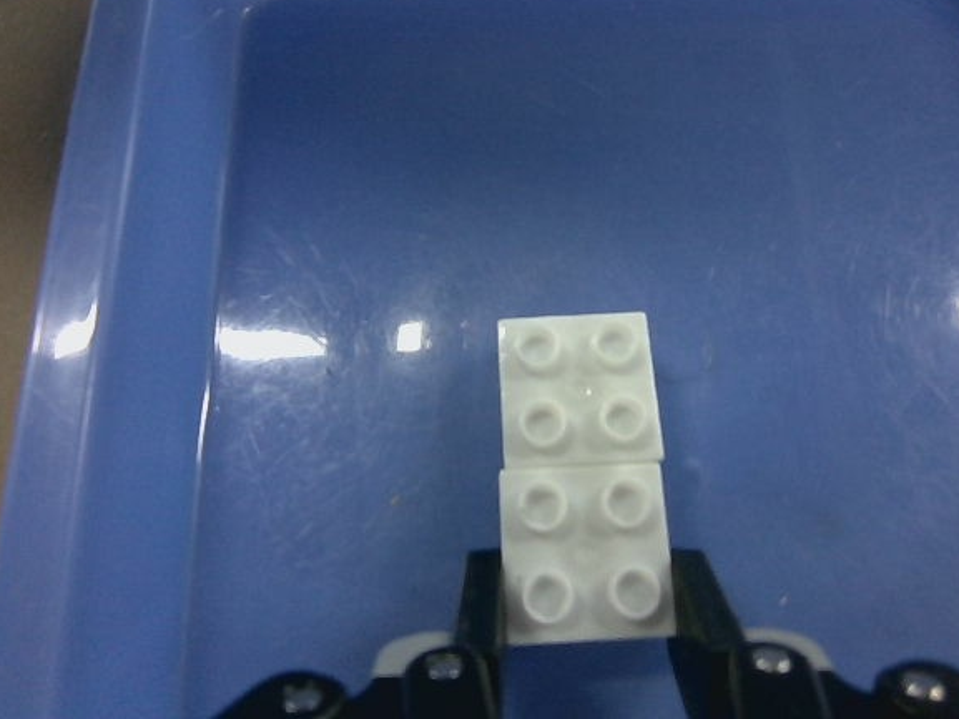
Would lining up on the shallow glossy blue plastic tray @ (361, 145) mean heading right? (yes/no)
No.
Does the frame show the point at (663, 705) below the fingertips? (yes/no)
Yes.
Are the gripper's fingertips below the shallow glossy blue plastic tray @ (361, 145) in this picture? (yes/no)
Yes.
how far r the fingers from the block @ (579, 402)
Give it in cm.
4.1 cm.
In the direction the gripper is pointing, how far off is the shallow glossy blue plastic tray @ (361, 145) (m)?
0.056 m.
